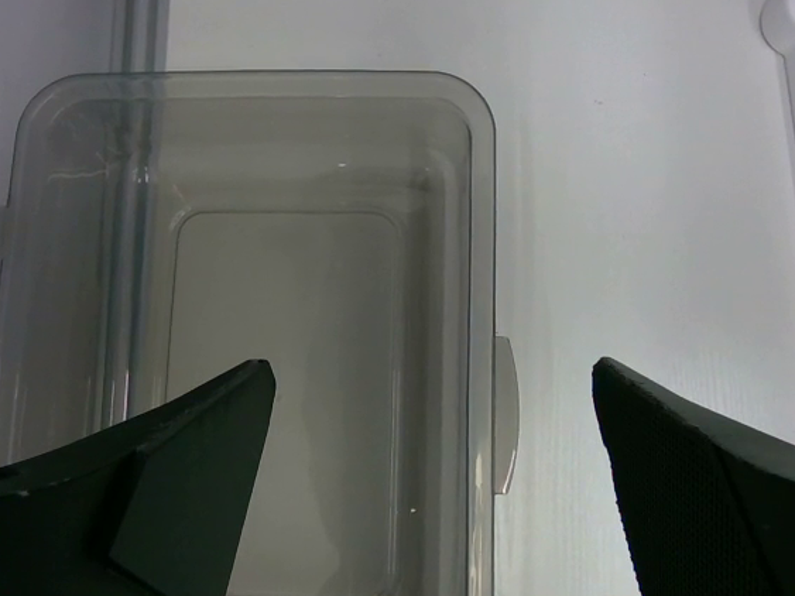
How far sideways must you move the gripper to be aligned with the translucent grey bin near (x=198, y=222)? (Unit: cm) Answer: 18.1 left
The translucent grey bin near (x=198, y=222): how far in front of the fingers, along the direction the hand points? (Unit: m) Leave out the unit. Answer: 0.244
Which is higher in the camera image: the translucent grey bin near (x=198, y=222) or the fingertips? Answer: the translucent grey bin near (x=198, y=222)
